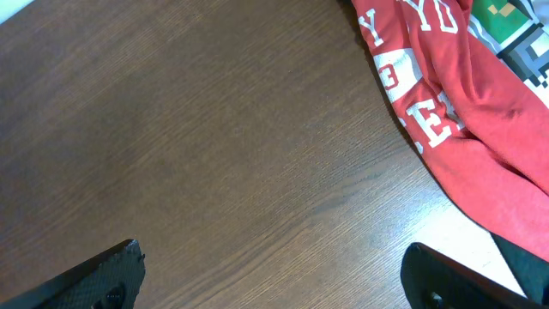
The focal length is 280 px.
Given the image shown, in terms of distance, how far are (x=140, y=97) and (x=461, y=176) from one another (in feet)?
1.240

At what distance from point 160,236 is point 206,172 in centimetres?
9.0

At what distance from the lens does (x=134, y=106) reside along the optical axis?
33.3 centimetres

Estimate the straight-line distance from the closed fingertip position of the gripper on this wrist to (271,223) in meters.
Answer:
0.228

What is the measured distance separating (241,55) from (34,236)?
32.5cm

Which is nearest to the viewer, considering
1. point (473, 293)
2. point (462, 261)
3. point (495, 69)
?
point (473, 293)

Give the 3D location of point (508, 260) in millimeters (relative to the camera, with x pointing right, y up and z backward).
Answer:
(264, -120, -308)

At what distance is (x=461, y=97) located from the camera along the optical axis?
0.291 m

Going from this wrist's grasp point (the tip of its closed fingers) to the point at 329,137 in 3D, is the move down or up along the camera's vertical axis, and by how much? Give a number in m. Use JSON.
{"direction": "up", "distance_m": 0.053}

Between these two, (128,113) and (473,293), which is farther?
(128,113)

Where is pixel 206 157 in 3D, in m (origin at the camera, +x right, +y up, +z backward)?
(-0.077, -0.005, -0.326)

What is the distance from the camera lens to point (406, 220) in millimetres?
315

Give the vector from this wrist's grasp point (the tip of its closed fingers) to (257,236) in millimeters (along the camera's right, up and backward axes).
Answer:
(-16, -60, -223)

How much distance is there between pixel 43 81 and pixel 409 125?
440 mm

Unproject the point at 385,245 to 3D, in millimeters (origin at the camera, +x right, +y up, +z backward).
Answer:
(128, -104, -313)

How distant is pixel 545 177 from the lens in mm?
289

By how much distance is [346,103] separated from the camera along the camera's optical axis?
327 mm

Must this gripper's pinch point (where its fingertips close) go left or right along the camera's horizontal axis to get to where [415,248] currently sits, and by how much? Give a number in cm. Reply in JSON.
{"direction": "right", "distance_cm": 4.6}

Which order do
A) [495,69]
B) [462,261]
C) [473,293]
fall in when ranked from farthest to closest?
[462,261] → [495,69] → [473,293]

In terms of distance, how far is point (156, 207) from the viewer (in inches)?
12.72

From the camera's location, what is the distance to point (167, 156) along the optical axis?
0.327 m

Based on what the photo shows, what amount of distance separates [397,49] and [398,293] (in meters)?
0.273

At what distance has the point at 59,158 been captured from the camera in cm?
33.1

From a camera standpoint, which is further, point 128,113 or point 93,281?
point 128,113

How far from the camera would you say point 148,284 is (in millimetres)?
317

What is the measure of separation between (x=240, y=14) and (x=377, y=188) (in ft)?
0.866
